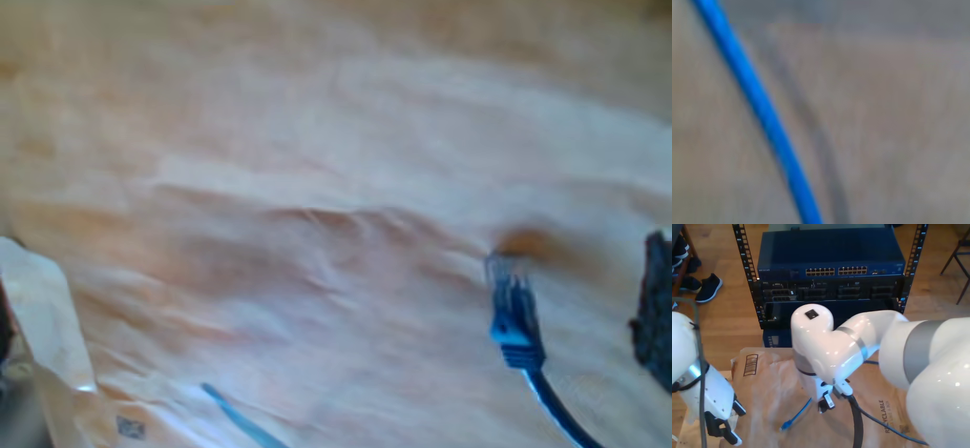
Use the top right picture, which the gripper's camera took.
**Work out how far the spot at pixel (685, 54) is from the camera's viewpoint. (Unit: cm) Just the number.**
19.8

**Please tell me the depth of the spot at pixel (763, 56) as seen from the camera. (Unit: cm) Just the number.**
19.7

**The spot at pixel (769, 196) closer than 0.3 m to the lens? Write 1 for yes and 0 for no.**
1

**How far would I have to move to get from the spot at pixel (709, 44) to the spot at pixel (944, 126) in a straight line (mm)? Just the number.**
112

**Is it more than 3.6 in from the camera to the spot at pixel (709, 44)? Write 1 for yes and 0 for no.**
1

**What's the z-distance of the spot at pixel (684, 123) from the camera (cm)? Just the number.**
20.9

